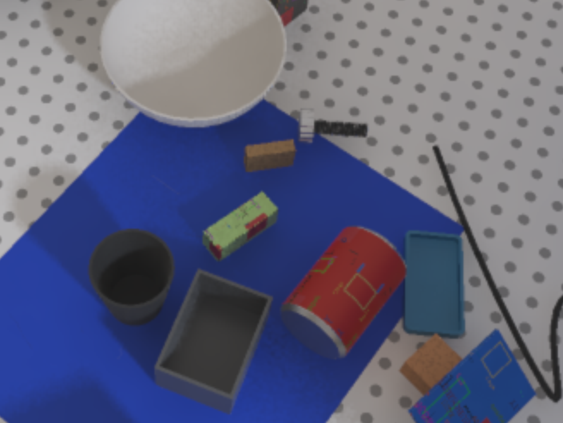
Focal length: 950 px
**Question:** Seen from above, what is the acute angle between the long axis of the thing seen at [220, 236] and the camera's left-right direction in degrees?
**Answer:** 39

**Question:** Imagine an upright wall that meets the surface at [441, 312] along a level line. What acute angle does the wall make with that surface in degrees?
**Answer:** 90

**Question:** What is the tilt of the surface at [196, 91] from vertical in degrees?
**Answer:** 90

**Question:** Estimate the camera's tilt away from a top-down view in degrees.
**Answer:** 27

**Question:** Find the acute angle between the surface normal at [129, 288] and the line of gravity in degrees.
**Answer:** 1

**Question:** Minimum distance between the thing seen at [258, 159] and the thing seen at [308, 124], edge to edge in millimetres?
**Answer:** 9

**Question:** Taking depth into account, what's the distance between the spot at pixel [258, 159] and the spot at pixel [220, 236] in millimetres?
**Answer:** 99

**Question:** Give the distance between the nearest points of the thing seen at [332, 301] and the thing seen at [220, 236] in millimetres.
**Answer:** 65

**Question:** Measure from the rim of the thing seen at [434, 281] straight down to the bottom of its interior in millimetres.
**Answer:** 8

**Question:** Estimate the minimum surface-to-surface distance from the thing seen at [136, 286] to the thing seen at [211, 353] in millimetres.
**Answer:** 17

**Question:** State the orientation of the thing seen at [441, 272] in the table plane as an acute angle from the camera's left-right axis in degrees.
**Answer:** 86

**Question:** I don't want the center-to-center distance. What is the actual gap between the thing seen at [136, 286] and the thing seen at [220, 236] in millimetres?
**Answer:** 56

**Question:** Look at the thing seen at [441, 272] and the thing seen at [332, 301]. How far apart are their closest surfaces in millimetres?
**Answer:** 11

